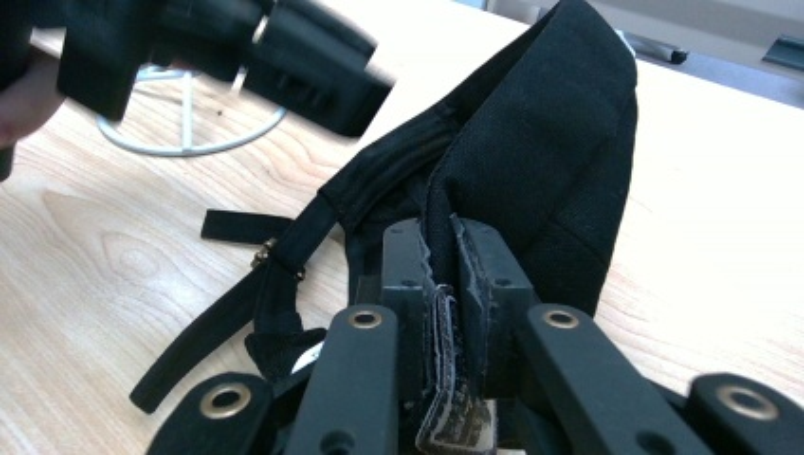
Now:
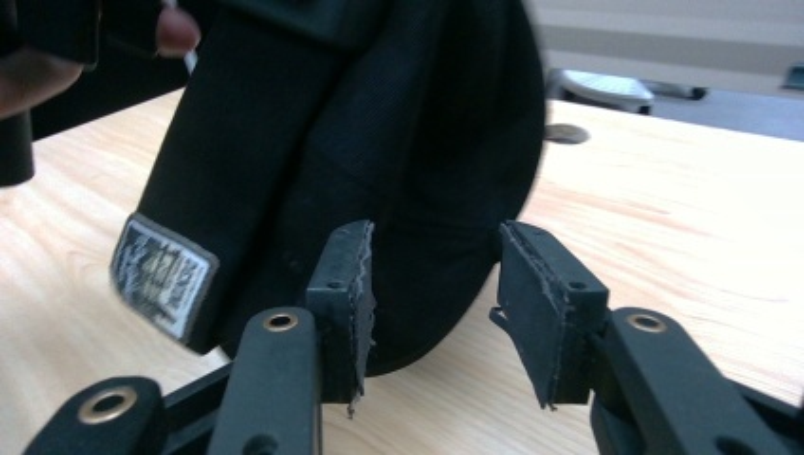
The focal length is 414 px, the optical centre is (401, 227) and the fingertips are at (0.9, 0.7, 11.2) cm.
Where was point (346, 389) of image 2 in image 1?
[415, 387]
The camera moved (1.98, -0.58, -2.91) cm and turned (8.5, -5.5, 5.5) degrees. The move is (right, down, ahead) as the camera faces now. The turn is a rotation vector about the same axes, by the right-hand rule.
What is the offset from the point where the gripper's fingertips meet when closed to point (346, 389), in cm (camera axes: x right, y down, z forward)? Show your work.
Match in image 1: (415, 387)
Lens distortion: small
Without the rotation = (415, 387) rotated by (-8.5, 5.5, -5.5) degrees = (477, 460)
Disparity in x = 477 - 346 = 131 px
Pixels from centre = 477 - 401 = 76 px
Depth = (focal length · move right - pixels from centre · move ahead) / disparity = (414 · 1.98 - 76 · (-2.91)) / 131 = (819.72 - (-221.16)) / 131 = 1040.88 / 131 = 7.9 cm
Right of the camera = (x - centre x) · depth / focal length = (346 - 401) · 7.9 / 414 = -1.0 cm
Down from the camera = (y - centre y) · depth / focal length = (389 - 227) · 7.9 / 414 = 3.1 cm
From the fingertips = (right, down, depth) - fingertips = (-1.0, 3.1, 7.9) - (0.9, 0.7, 11.2) = (-1.9, 2.4, -3.3) cm
Is that point where the fingertips would close? maybe
